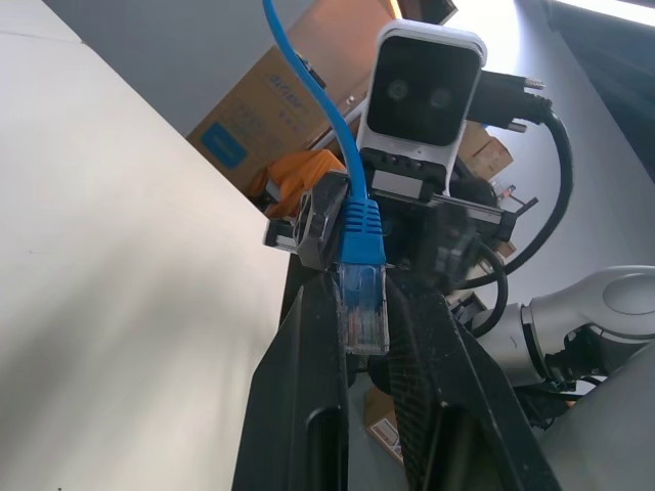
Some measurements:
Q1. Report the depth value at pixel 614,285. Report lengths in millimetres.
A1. I'd say 270mm.

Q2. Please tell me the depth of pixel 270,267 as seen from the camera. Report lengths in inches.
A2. Estimated at 20in.

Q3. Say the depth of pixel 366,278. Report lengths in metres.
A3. Looks like 0.10m.

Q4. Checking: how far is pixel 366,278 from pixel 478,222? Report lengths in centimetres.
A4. ~8cm

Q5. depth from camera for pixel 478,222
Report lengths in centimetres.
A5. It's roughly 16cm from the lens.

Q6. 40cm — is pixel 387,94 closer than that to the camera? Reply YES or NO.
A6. YES

